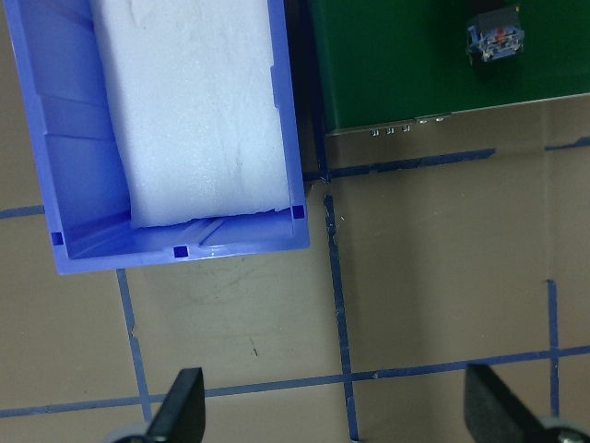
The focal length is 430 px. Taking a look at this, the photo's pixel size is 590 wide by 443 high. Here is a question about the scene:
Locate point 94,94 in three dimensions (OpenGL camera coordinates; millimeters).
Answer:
(-187, 118, -394)

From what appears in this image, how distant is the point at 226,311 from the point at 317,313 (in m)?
0.104

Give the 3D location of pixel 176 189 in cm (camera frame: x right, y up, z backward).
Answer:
(-11.7, 3.2, -41.3)

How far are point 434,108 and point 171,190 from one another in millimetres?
254

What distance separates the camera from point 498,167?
1.514 ft

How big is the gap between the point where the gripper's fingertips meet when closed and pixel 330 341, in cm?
34.4

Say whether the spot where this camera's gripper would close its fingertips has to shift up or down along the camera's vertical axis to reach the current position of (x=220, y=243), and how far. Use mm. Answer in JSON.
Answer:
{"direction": "up", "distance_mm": 42}

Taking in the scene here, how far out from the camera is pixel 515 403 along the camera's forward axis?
0.383 feet

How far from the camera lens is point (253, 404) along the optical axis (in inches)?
19.94

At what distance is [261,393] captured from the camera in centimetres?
50.4

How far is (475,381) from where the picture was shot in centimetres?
13.5

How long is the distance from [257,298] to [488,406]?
375 millimetres

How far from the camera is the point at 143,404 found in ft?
1.663

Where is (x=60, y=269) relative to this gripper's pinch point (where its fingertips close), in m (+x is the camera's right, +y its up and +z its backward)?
(-0.191, 0.022, -0.162)

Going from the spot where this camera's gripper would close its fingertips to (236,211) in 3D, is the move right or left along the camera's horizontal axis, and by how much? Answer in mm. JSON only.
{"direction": "left", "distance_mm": 72}

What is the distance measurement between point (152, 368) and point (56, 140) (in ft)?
0.946

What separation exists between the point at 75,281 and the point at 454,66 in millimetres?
451

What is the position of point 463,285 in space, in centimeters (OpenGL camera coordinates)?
(18.7, -7.0, -48.3)

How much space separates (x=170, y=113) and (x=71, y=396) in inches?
14.05

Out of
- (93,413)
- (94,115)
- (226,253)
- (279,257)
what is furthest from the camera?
(93,413)

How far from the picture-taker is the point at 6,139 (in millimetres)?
456

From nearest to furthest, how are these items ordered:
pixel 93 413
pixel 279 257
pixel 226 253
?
1. pixel 226 253
2. pixel 279 257
3. pixel 93 413

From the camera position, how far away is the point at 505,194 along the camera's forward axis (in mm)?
466

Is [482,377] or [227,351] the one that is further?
[227,351]

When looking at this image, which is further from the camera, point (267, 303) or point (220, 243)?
point (267, 303)

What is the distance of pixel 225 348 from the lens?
1.625ft

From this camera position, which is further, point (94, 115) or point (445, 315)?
point (445, 315)
